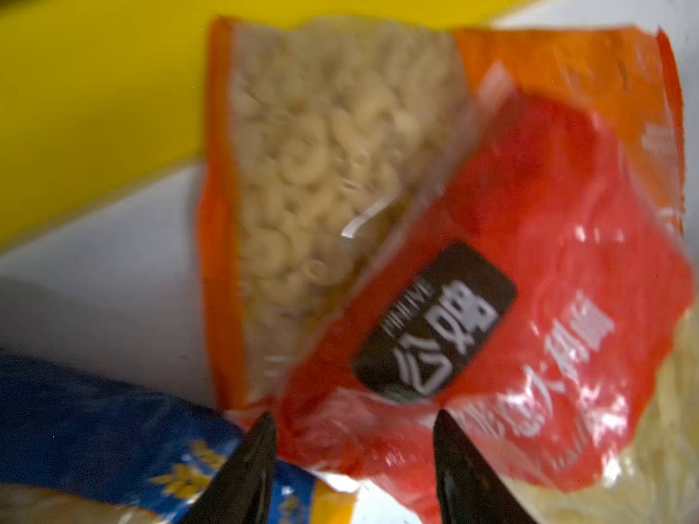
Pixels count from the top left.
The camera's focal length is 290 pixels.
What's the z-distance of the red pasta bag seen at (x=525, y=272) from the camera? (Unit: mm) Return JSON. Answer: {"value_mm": 99}
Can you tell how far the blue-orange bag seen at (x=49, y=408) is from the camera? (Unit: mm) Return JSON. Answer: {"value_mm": 119}
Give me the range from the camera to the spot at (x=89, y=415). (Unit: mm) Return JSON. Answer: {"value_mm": 121}
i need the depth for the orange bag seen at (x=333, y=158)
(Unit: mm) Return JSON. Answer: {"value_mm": 124}
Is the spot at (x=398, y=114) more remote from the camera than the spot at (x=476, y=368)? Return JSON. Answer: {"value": true}
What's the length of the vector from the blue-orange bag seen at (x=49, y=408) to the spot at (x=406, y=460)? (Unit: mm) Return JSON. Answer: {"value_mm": 140}
